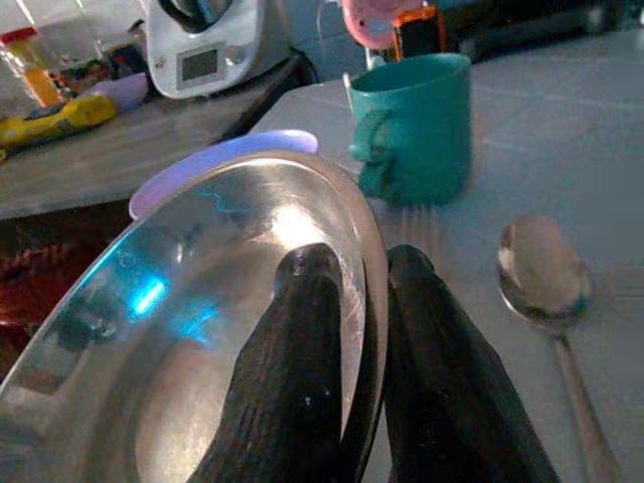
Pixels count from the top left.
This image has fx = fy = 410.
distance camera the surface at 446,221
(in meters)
Close to 0.266 meters.
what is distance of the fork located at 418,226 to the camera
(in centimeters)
Close to 26.9 centimeters.
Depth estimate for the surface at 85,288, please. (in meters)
Depth: 0.173 meters.
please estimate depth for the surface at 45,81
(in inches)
Estimated at 40.5 inches.
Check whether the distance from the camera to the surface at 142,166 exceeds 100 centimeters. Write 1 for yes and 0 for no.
0
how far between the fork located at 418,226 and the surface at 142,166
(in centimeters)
About 48.2 centimeters apart.
